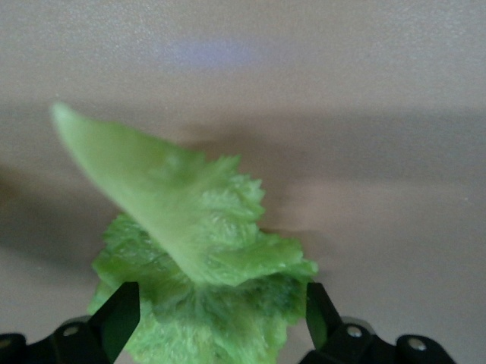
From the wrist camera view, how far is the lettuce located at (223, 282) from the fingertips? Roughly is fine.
approx 0.05 m
